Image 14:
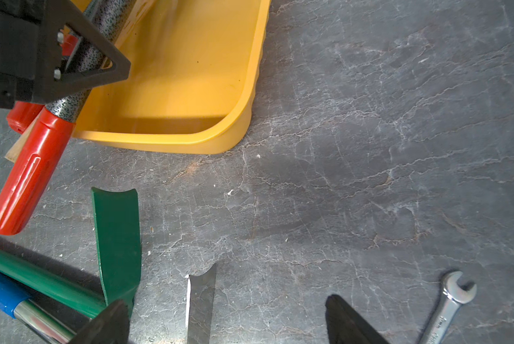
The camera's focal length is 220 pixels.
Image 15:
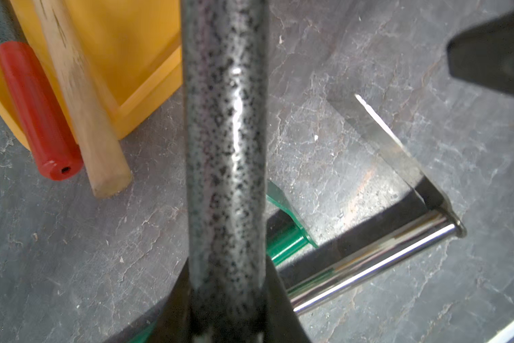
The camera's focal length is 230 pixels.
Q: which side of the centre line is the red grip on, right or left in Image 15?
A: left
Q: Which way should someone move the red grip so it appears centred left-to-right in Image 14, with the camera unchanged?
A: right
